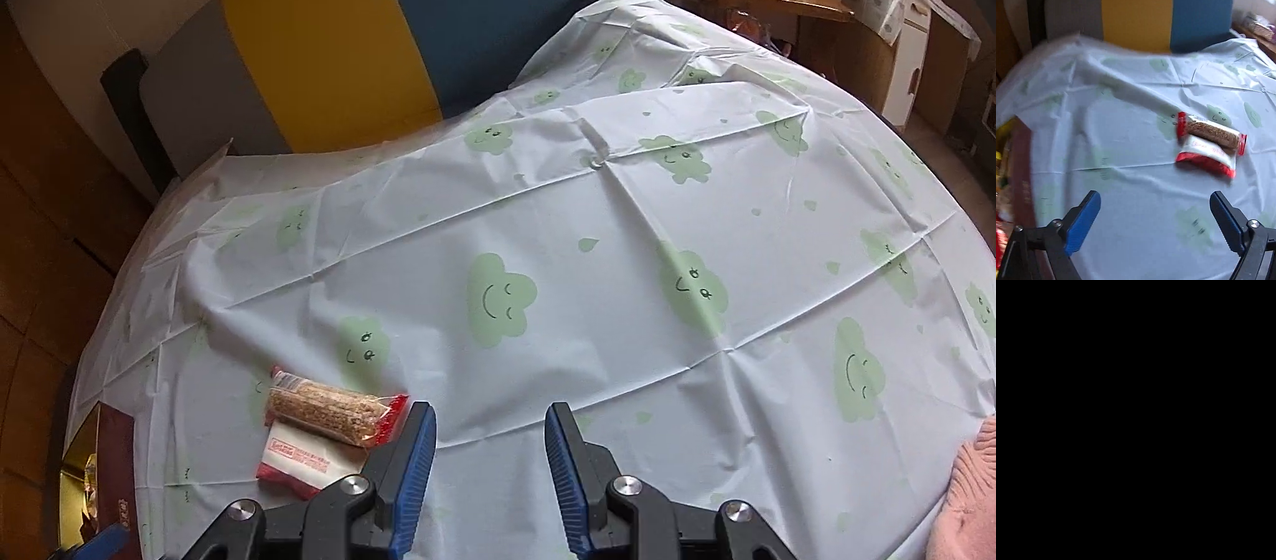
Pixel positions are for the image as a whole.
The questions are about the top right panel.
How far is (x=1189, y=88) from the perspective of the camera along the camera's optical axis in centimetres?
27.8

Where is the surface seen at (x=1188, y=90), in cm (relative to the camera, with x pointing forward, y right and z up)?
(27.4, 10.2, 10.1)

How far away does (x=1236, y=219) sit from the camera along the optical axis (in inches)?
2.39

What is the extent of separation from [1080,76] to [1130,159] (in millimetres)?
236

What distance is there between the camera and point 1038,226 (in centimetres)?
15.7

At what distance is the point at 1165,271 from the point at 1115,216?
95 mm

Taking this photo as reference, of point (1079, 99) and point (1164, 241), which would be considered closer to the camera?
point (1164, 241)

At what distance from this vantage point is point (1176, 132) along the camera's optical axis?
0.740 feet

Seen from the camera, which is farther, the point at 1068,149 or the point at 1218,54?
the point at 1218,54

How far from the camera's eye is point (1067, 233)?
2.38 inches

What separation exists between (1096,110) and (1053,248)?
0.755 ft

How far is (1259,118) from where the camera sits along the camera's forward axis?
236 millimetres

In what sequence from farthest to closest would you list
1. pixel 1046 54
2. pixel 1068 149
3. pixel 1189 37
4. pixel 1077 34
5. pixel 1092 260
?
pixel 1189 37 → pixel 1077 34 → pixel 1046 54 → pixel 1068 149 → pixel 1092 260

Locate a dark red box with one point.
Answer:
[1023, 175]

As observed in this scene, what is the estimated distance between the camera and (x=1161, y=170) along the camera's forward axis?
195mm

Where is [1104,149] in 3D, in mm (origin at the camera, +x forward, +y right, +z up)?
(214, -46, -14)

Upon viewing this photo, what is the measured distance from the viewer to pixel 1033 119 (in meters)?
0.263

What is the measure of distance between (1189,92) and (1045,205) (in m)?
0.320
